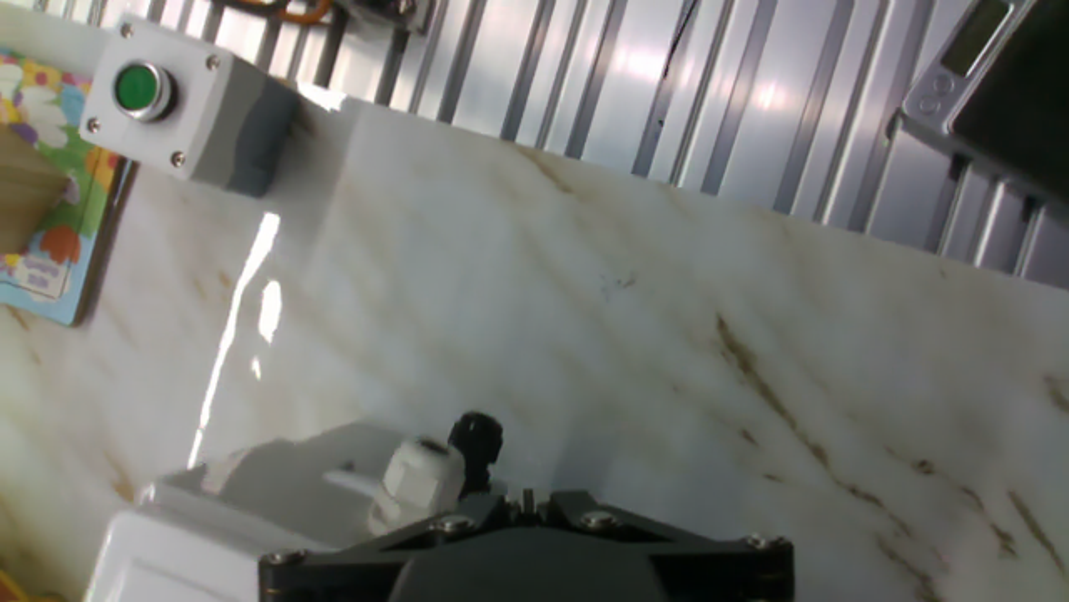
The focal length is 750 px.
1. Turning the camera which way, left or right, would succeed in moving the green button at x=136, y=82 toward the centre of the frame?
left
2. If something struck the green button at x=136, y=82 on its right as seen in the photo, would the green button at x=136, y=82 move toward the middle or the edge of the frame?
the edge
3. Starting from the middle of the photo, should the arm slide right or left to touch the tiny tan wooden cube at x=30, y=178?
left
